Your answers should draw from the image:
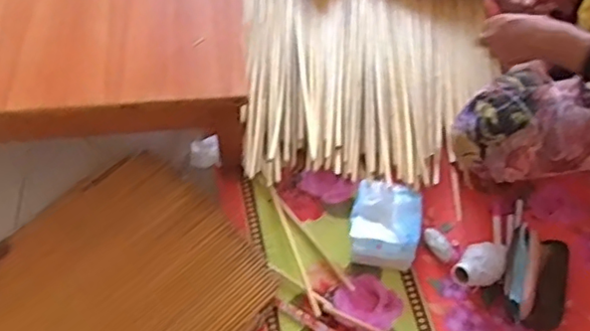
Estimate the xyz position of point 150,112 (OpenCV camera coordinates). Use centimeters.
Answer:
(-20.9, -7.6, 87.4)

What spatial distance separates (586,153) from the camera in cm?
102.8

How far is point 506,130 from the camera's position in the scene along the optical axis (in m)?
0.974

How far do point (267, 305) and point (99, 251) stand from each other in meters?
0.269

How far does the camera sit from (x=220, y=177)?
3.519 ft

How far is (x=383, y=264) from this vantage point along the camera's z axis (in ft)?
3.214

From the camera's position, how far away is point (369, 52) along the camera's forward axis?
128.1cm

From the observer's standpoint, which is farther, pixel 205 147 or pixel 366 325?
pixel 205 147

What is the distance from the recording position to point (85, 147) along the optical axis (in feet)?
3.672

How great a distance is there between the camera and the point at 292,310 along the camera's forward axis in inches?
36.78

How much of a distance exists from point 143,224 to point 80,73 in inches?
9.93

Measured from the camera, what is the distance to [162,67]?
94.0 centimetres

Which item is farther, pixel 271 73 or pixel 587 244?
pixel 271 73

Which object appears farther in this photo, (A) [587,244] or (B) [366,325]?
(A) [587,244]

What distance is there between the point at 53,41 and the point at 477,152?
0.698 m

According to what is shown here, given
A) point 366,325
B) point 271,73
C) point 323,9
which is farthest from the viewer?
point 323,9

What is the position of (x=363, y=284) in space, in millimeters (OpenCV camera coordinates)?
(111, 193, 973)

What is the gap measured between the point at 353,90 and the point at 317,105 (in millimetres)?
86

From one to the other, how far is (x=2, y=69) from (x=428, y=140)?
28.76 inches

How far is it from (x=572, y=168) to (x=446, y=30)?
0.473 meters

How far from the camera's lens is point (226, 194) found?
3.474 feet

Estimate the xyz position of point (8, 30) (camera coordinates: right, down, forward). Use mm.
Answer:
(-455, -215, 961)

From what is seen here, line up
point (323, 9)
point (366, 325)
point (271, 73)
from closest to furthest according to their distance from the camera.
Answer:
1. point (366, 325)
2. point (271, 73)
3. point (323, 9)
